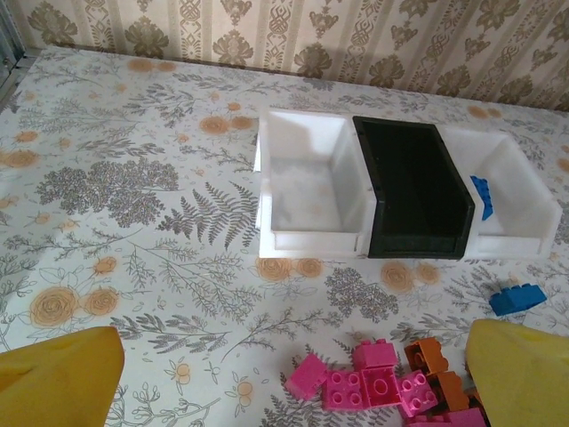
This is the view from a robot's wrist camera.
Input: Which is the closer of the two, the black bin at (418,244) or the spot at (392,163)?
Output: The black bin at (418,244).
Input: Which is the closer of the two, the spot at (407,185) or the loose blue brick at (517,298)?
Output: The loose blue brick at (517,298).
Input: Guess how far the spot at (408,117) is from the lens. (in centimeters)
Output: Roughly 60.9 centimeters.
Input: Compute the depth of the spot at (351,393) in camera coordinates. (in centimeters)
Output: Roughly 30.2 centimeters.
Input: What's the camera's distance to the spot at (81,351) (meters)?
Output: Roughly 0.078 meters.
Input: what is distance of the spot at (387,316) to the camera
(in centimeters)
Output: Roughly 37.7 centimeters.
